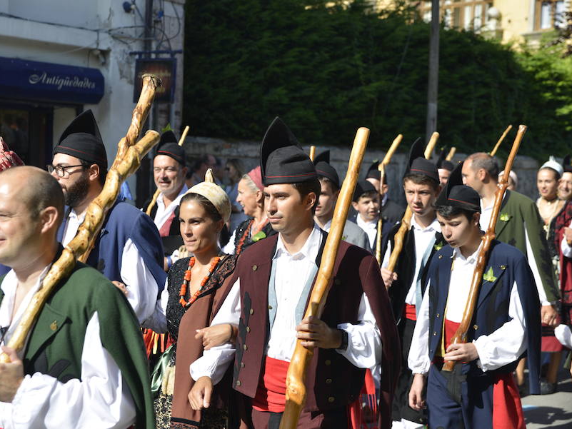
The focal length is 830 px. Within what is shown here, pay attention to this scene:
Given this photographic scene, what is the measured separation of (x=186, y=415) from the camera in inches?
160

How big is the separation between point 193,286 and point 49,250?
5.81 ft

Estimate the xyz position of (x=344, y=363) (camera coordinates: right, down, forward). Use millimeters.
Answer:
(260, 663, 3666)

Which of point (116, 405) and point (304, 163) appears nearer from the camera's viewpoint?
point (116, 405)

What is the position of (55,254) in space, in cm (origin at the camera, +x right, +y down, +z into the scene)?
(-81, 14, 290)

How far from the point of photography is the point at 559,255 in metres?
9.71

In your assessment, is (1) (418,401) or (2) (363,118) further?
(2) (363,118)

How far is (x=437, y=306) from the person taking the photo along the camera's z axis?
198 inches

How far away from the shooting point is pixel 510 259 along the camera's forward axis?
15.9ft

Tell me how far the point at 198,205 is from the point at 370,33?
1428 cm

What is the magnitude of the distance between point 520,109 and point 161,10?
10.9 metres

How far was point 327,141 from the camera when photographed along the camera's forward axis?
17.2 meters

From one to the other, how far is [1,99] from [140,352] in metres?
10.8

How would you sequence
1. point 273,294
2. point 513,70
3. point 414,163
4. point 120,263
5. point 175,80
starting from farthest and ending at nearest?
point 513,70, point 175,80, point 414,163, point 120,263, point 273,294

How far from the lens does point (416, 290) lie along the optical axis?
6.30m

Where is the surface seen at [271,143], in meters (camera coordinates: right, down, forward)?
(-0.07, -0.34, 3.92)

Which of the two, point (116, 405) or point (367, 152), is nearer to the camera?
point (116, 405)

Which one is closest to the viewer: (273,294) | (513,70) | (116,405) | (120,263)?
(116,405)

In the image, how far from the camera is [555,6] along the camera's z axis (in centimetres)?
2291

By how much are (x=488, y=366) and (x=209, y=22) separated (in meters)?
11.7

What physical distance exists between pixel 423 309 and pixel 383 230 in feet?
6.76

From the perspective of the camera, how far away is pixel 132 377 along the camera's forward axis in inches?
110

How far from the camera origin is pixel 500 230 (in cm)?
727
